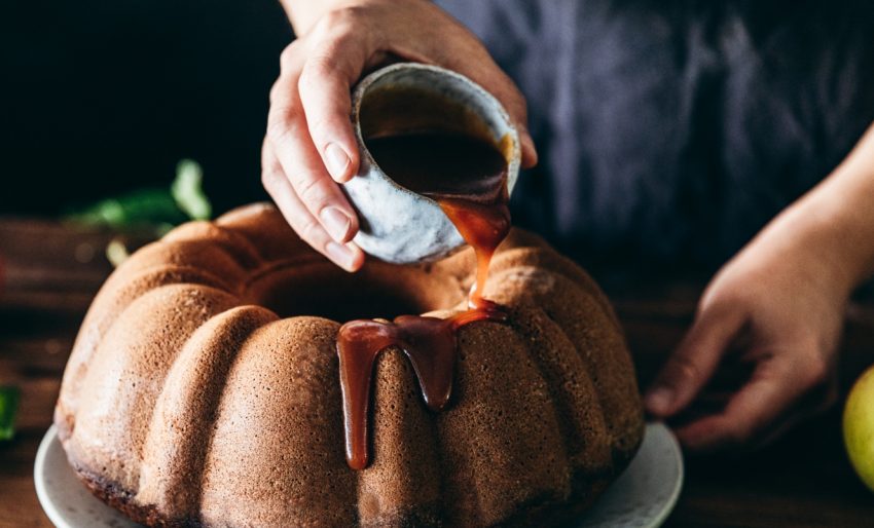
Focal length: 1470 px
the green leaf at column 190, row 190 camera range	36.3 in
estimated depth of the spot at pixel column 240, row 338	21.3 in
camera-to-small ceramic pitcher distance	22.4 in
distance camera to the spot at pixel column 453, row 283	23.7 in
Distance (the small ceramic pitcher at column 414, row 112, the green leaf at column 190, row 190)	15.0 in
